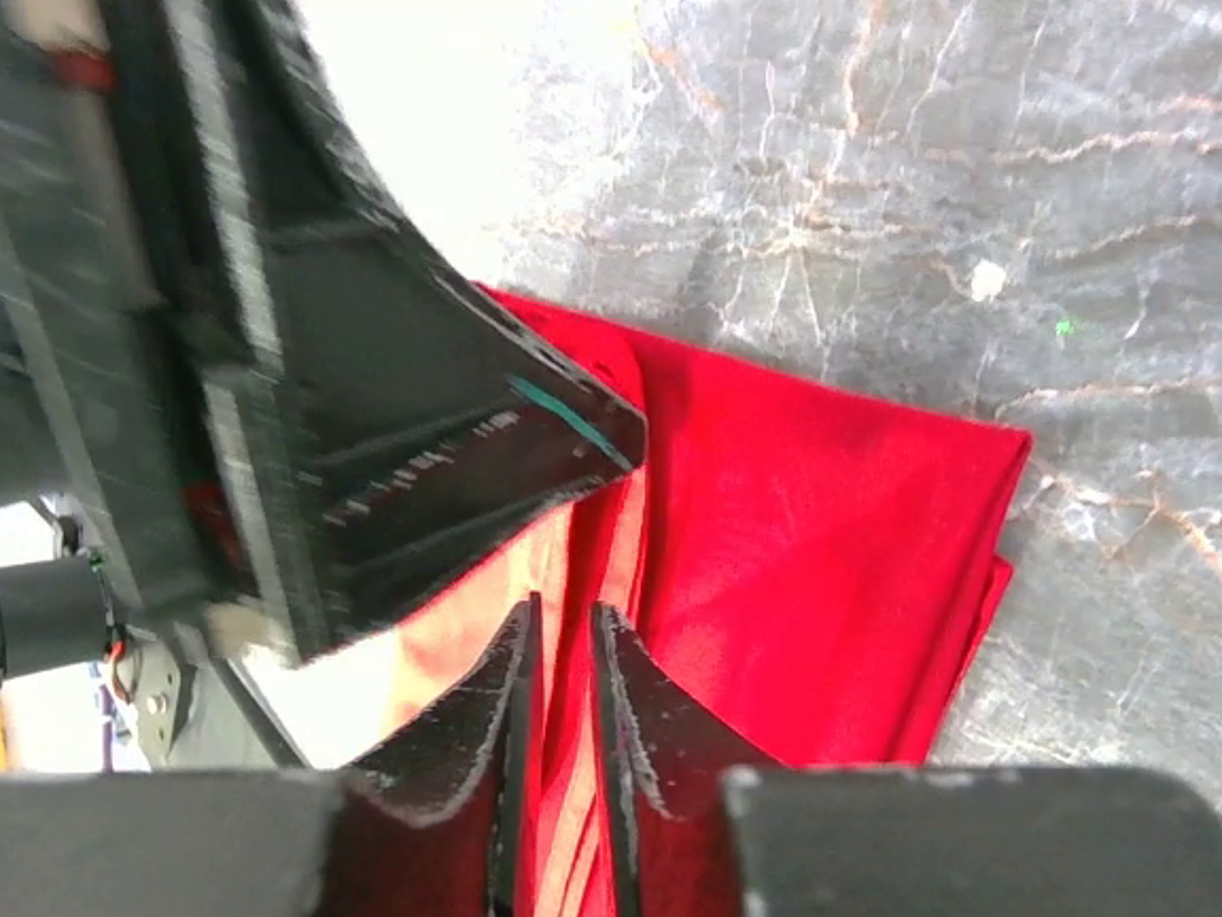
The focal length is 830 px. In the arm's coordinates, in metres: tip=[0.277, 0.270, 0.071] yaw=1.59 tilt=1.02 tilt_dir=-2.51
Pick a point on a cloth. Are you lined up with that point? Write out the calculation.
Cloth: pixel (796, 552)
Where the gripper would land if lowered straight down: (732, 580)
Gap right in the image ≈ 0.016 m
Gap up in the image ≈ 0.008 m
Image right, in the arm's axes = (cos(yaw), sin(yaw)) = (cos(1.59), sin(1.59)) = (-0.019, 1.000)
Image up, in the arm's axes = (-sin(yaw), cos(yaw)) = (-1.000, -0.019)
Move = gap right · image right + gap up · image up = 0.016 · (-0.019, 1.000) + 0.008 · (-1.000, -0.019) = (-0.008, 0.016) m
Target = tip + move = (0.277, 0.270) + (-0.008, 0.016) = (0.269, 0.286) m
Length of the move = √((-0.008)² + 0.016²) = 0.018 m
Lined up (within 0.02 m)? 0.018 < 0.02, so yes
